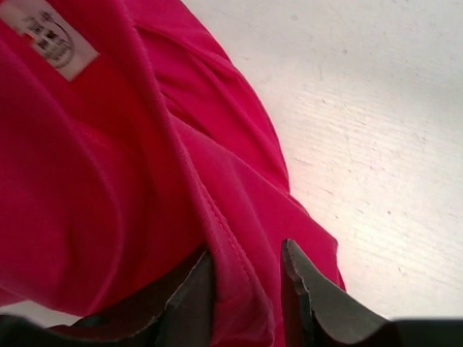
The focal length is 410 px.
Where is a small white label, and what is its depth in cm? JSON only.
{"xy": [24, 10], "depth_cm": 13.3}
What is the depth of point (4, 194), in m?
0.14
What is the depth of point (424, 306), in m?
0.24
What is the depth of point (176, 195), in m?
0.15
